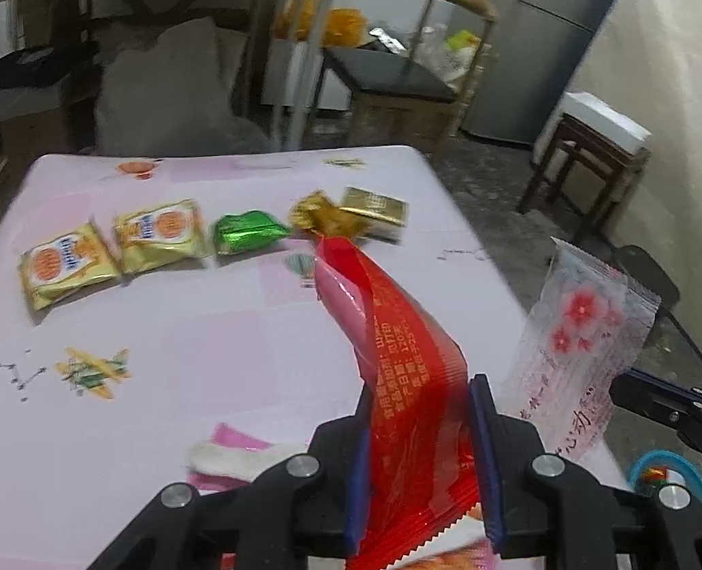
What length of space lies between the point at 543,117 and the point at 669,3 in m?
0.924

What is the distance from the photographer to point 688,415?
0.141m

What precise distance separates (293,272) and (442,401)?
0.319m

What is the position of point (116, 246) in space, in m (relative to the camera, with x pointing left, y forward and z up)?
(0.234, 0.367, 0.037)

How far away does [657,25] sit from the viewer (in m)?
1.129

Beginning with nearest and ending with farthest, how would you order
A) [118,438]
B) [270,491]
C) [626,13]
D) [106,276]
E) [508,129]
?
[270,491] → [118,438] → [106,276] → [626,13] → [508,129]

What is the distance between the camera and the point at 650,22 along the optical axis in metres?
1.155

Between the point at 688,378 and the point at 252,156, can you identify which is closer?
the point at 252,156

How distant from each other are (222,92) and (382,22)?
92.3 cm

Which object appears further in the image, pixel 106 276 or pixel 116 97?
pixel 116 97

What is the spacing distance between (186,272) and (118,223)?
0.326 ft

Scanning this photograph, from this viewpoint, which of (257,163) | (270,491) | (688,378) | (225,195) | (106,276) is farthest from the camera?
(688,378)

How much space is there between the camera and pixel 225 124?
1349 mm

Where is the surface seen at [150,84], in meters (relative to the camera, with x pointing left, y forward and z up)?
(0.688, 1.153, 0.643)

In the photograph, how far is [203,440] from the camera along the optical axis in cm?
27.5

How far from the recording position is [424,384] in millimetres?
103

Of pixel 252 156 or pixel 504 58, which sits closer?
pixel 252 156

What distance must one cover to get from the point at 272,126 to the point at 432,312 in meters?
1.334

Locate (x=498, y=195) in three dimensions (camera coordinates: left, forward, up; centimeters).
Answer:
(-58.9, 159.4, 36.5)

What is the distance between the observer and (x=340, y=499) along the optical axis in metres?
0.075

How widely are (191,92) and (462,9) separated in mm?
1456

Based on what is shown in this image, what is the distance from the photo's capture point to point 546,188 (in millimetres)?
1737

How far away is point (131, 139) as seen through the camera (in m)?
1.167
